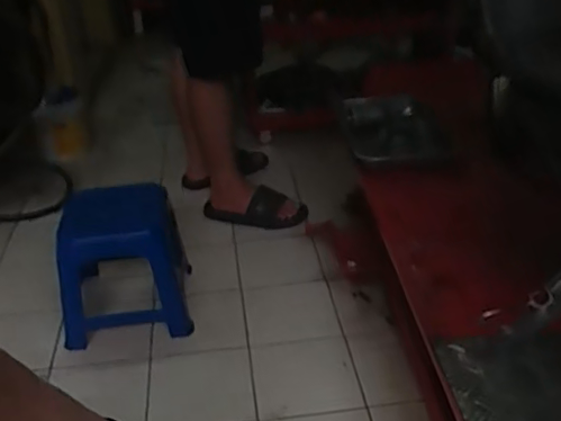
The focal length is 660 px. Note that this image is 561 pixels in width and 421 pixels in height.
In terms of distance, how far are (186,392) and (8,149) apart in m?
1.02

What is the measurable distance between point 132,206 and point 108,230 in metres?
0.08

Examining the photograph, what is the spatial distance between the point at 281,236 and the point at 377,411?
0.65 meters

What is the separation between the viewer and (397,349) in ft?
4.38

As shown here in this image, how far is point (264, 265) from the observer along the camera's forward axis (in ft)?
5.42

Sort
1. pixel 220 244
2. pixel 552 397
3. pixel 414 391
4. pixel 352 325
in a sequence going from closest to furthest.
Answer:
pixel 552 397 → pixel 414 391 → pixel 352 325 → pixel 220 244

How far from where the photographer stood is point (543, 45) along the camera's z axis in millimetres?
1041

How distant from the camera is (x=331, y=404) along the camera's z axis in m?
1.20

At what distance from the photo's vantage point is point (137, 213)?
1354 millimetres

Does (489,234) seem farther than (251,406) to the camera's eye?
No

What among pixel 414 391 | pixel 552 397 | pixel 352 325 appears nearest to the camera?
pixel 552 397

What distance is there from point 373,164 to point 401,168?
7.9 centimetres

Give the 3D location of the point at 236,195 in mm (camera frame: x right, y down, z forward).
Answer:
(-121, -42, 1814)

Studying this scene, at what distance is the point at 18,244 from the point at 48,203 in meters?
0.18

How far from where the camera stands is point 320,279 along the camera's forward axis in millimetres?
1589

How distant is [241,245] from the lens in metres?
1.74

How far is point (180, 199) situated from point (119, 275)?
0.43 meters

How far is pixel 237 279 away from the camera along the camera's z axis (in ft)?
5.31

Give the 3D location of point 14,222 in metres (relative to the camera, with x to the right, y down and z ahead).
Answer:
(-0.789, 0.035, 1.940)

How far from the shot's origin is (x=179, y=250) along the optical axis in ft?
5.18

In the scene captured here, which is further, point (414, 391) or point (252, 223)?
point (252, 223)

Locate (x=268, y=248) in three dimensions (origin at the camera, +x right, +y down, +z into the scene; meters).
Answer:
(-0.032, 0.099, 1.719)

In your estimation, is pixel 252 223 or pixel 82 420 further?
pixel 252 223
